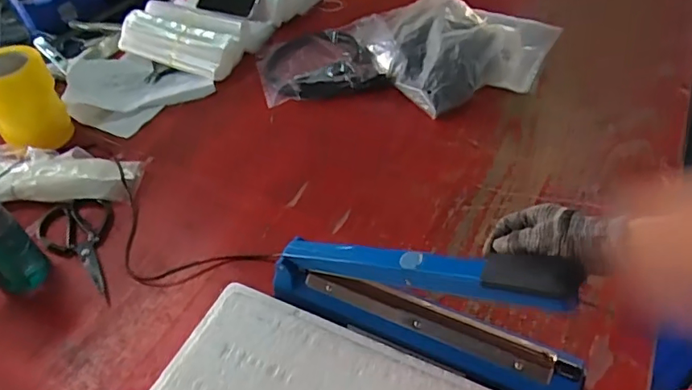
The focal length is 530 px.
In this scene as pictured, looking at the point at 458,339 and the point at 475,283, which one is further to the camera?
the point at 458,339

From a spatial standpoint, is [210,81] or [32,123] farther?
[210,81]

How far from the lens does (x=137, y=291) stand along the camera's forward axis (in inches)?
30.32

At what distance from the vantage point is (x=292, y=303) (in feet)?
2.194

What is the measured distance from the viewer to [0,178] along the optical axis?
0.875 m

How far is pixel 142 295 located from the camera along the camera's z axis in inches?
30.09

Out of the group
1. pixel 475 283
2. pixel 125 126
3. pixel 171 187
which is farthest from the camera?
pixel 125 126

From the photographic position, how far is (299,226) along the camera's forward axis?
2.703ft

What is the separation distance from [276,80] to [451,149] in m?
0.395

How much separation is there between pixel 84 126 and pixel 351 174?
54.9 centimetres

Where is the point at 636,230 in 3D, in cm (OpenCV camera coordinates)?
(25.6, 3.1, 45.8)

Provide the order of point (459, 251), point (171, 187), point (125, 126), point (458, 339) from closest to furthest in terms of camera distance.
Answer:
point (458, 339)
point (459, 251)
point (171, 187)
point (125, 126)

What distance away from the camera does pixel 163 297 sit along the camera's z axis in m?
0.755

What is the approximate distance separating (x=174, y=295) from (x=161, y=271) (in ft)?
0.191

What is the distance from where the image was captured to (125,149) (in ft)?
3.197

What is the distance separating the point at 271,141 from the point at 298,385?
1.651 ft

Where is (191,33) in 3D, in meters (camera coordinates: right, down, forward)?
(-0.333, -0.349, 1.149)

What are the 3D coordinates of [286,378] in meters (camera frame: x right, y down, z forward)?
(-0.066, 0.206, 0.593)

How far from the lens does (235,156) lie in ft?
3.107

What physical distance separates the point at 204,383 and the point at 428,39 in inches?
29.91

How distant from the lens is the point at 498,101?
0.979m

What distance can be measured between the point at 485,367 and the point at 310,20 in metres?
0.926
